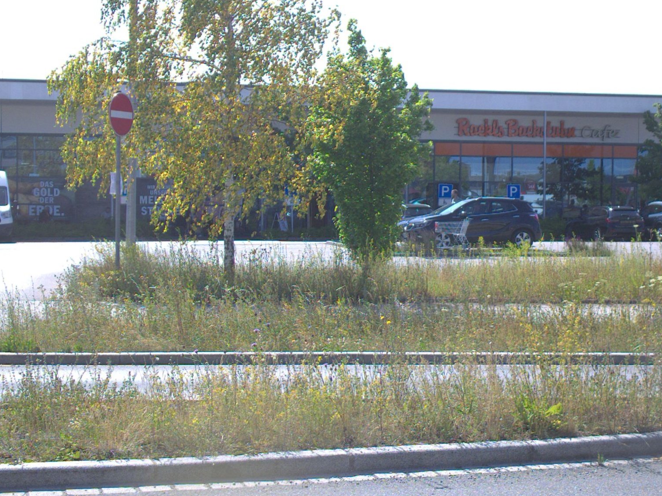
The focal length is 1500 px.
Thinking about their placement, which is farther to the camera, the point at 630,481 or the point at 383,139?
the point at 383,139

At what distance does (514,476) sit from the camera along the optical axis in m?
7.99

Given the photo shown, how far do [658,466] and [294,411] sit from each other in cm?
208

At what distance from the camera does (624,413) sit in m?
8.66

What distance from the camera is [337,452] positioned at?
26.5 feet

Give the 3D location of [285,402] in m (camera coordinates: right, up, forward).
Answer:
(-0.25, -0.84, 8.21)

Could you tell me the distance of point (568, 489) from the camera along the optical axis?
305 inches

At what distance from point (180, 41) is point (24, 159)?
45.7 meters

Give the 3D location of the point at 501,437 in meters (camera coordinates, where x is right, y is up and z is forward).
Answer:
(0.96, -1.06, 8.45)

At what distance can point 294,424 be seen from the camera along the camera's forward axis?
810 centimetres

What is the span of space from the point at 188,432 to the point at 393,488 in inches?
47.1

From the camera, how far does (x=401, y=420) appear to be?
8532 mm

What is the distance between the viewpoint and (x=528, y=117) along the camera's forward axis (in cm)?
7084

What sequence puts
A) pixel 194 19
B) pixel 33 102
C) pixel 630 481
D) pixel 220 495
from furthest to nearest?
1. pixel 33 102
2. pixel 194 19
3. pixel 630 481
4. pixel 220 495

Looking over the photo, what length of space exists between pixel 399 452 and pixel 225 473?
1.06m

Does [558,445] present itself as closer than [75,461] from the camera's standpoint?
No

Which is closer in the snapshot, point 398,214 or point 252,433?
point 252,433

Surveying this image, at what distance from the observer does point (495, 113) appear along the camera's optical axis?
70.6 m

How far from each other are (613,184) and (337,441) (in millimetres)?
69910

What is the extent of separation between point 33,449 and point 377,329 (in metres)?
7.77

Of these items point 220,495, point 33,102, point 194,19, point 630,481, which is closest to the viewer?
point 220,495

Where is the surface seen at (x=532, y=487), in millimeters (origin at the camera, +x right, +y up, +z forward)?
(1055, -1244, 7835)

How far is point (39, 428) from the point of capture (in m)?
8.44
